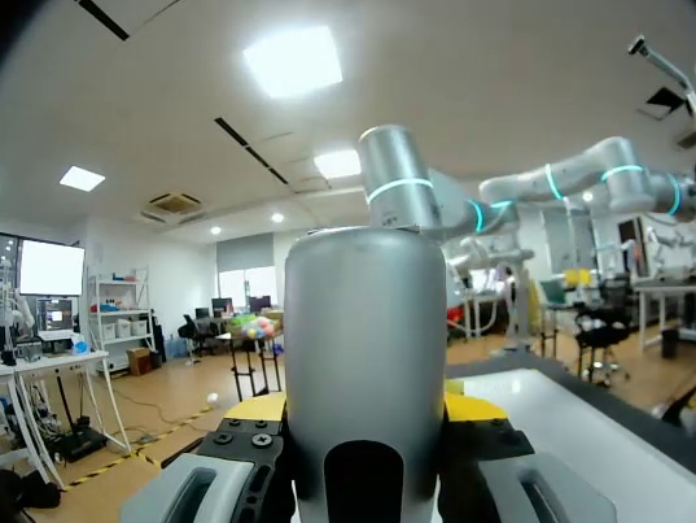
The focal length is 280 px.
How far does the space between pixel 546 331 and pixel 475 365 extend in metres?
2.237

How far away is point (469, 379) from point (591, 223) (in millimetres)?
5418

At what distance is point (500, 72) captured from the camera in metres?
1.589

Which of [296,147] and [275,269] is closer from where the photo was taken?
[296,147]

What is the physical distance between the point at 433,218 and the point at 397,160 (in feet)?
0.318

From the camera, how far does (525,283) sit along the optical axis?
1.880 metres

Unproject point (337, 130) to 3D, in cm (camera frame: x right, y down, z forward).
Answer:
(-12.6, -134.3, 259.3)

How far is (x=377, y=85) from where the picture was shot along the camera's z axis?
1.925 metres

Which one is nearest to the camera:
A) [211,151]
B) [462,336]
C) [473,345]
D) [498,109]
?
[498,109]

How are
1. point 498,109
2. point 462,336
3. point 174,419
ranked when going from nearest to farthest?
point 174,419
point 498,109
point 462,336

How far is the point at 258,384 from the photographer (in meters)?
2.785

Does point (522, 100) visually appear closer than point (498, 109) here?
Yes

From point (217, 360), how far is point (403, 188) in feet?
16.404

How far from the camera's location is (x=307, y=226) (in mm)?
5400

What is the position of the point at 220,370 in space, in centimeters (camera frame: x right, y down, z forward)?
(-198.1, 162.7, 366.1)

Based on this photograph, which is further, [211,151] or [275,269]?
[275,269]

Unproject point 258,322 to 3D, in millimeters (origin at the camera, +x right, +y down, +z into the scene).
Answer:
(-748, 496, 2161)

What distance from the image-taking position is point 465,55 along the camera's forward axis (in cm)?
148.3

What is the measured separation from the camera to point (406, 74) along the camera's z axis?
1788 millimetres

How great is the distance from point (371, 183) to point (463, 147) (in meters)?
3.172

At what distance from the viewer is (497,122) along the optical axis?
7.700ft

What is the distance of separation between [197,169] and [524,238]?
5571 mm

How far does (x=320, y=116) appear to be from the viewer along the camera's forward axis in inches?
91.09
